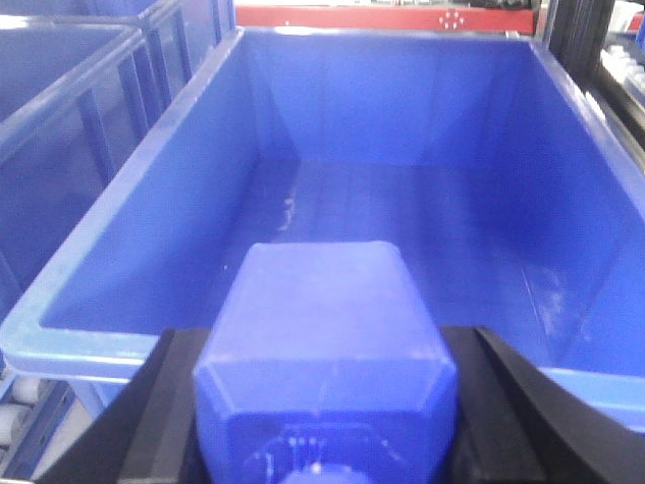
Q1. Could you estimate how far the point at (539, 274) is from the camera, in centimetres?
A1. The camera is 46.7 cm from the point at (539, 274).

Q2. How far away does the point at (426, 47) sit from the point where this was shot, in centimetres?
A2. Approximately 56.8 cm.

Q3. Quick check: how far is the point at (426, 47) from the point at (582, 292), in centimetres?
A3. approx 32.8 cm

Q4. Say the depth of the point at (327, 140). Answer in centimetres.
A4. It's roughly 64.8 cm from the lens.

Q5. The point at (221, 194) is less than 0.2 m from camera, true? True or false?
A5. False.

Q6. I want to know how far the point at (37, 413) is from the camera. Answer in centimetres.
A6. It's 40.9 cm away.

